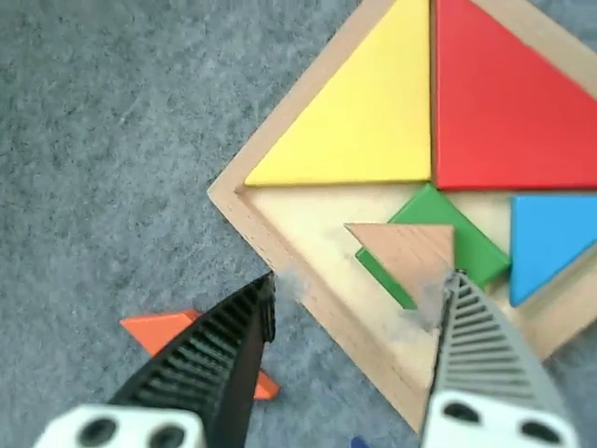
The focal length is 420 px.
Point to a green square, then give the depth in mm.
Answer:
(471, 245), 135 mm

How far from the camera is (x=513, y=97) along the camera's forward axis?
0.431 feet

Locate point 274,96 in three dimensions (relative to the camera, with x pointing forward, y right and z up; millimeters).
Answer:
(168, -9, 50)

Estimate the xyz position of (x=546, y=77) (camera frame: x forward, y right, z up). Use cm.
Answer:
(12.8, 7.5, 4.4)

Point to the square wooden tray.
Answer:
[281, 273]

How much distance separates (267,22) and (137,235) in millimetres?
107

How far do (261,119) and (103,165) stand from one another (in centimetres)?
8.3

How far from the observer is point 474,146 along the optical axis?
0.443 ft

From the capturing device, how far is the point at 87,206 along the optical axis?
20.2 cm

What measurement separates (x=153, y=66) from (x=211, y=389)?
0.153 metres

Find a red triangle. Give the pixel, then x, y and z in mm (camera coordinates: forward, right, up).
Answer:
(504, 112), at (132, 64, 35)

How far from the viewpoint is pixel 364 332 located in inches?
5.98

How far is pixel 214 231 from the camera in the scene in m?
0.179

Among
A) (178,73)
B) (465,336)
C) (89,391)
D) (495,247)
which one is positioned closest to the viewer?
(465,336)

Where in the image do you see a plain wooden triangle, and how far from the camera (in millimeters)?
(410, 257), 129 millimeters

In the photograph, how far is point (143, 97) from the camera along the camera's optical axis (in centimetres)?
19.0

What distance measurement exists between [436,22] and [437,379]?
113 mm

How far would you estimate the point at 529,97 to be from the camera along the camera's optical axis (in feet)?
0.426

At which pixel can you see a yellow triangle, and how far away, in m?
(364, 131), 0.147 m

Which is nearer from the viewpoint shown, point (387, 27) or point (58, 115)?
point (387, 27)

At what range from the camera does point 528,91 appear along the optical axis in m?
0.130

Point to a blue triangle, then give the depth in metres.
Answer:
(550,243), 0.128 metres
